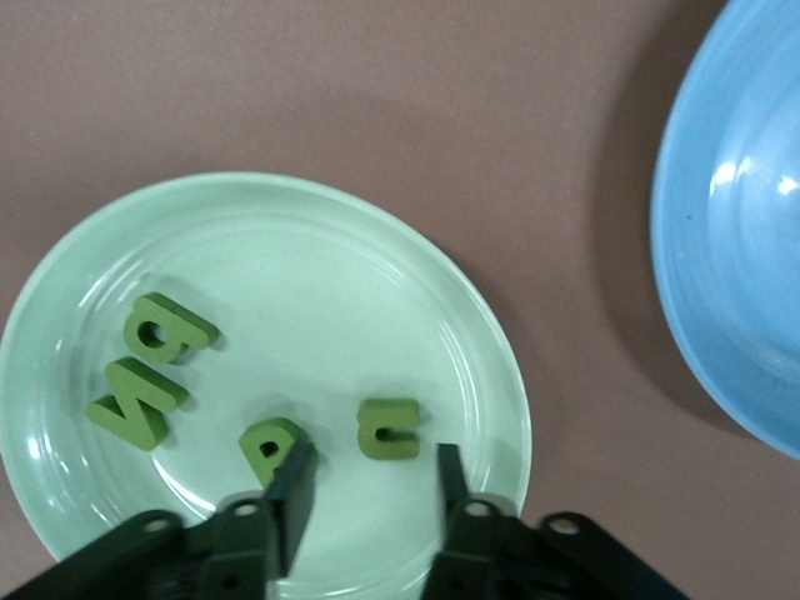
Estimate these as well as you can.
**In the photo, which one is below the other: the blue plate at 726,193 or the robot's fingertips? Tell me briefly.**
The robot's fingertips appear below the blue plate at 726,193 in the photo.

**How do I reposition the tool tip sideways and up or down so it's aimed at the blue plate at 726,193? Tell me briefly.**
120mm right and 100mm up to line up with the blue plate at 726,193.

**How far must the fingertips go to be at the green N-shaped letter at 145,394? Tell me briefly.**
100mm, roughly.

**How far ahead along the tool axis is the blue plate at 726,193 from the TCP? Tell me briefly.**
Looks like 8mm.

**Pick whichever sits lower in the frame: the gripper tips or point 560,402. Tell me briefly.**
In the frame, the gripper tips appear lower than point 560,402.

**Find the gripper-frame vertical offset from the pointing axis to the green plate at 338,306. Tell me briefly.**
Move 60mm up.

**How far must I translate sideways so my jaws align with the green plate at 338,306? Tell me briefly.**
15mm left.

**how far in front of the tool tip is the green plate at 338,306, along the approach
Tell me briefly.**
Roughly 26mm.

